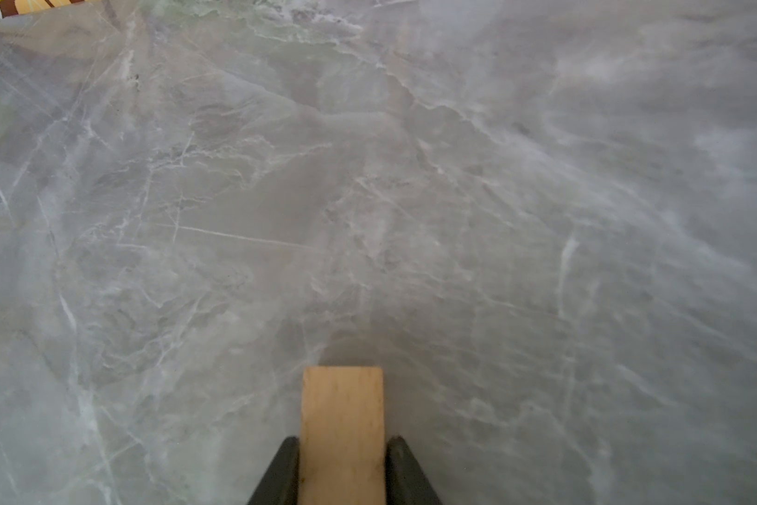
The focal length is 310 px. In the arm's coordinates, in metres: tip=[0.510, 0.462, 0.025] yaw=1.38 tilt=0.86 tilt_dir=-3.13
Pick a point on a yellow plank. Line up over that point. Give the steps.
Yellow plank: at (341, 503)
Going straight down, the gripper lands at: (342, 455)
Offset right in the image: about 0.002 m
Offset up in the image: about -0.010 m
Image right, in the arm's axes = (cos(yaw), sin(yaw)) = (cos(1.38), sin(1.38)) = (0.190, 0.982)
Image up, in the arm's axes = (-sin(yaw), cos(yaw)) = (-0.982, 0.190)
Move = offset right * image right + offset up * image up = 0.002 * (0.190, 0.982) + (-0.010) * (-0.982, 0.190) = (0.010, 0.000) m
New position = tip + move = (0.510, 0.462) + (0.010, 0.000) = (0.520, 0.462) m
Distance to move = sqrt(0.010^2 + 0.000^2) = 0.010 m
Already lined up (within 0.02 m)? 0.010 < 0.02, so yes
